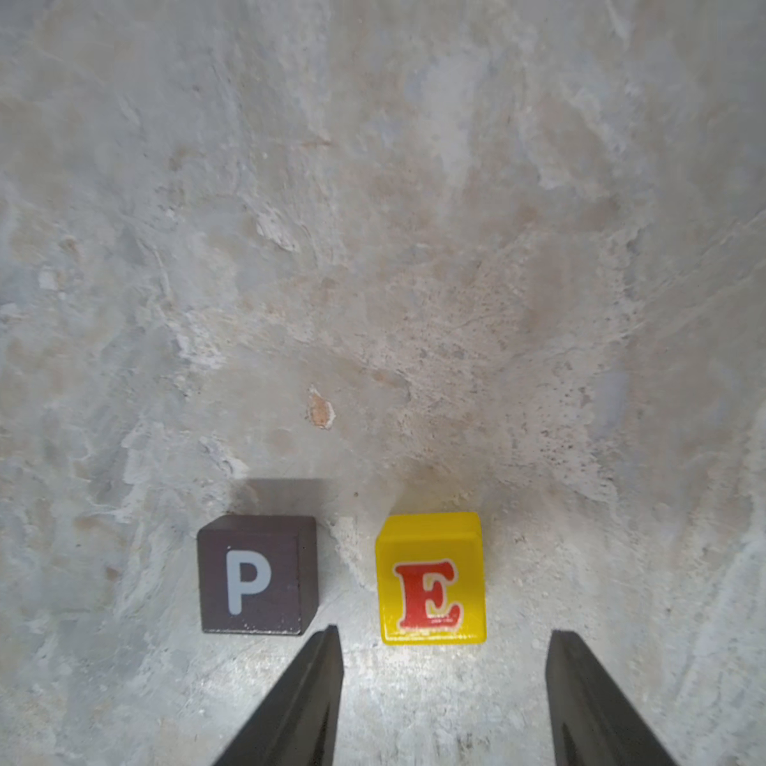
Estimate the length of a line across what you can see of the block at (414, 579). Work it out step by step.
True size ≈ 2.9 cm
Edges: (377, 581), (484, 577)
Size in the image = √((484 - 377)² + (581 - 577)²) = 107 px
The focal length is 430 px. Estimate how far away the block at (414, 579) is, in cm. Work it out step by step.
Depth = focal length × true size / size in the image = 430 × 2.9 / 107 = 11.7 cm
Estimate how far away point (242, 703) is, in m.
0.145
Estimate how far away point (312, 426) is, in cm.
13.6
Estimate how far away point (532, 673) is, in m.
0.139
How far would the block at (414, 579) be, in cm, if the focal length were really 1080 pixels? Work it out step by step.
Depth = focal length × true size / size in the image = 1080 × 2.9 / 107 = 29.3 cm
